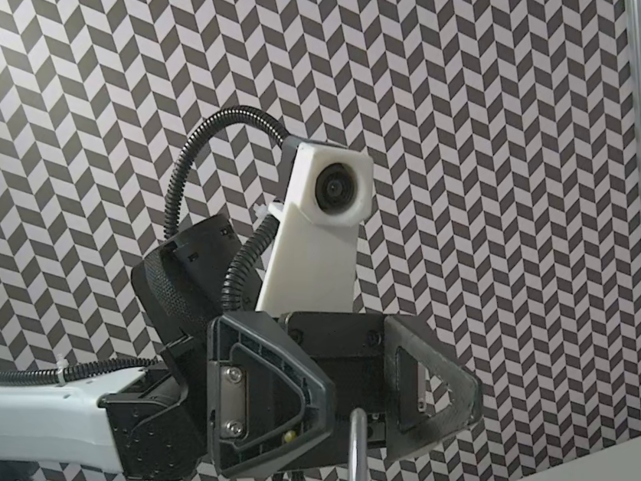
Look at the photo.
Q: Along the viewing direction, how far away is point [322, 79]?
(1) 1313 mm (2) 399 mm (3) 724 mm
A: (3)
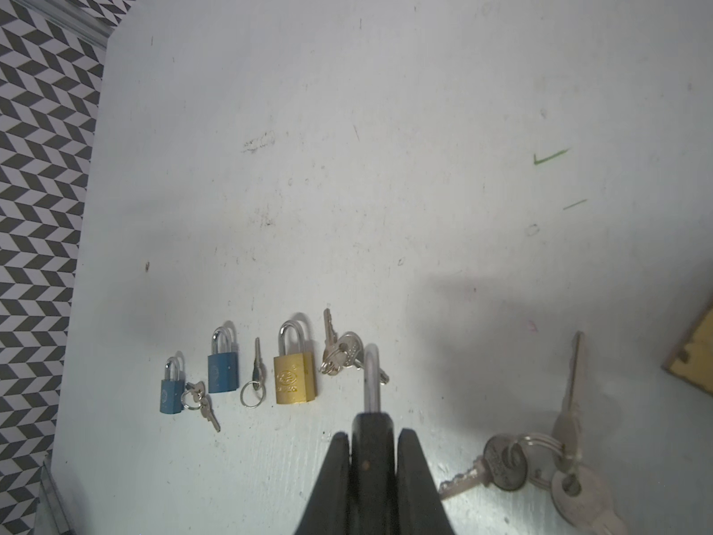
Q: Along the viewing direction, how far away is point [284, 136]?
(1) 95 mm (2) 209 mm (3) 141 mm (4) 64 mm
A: (2)
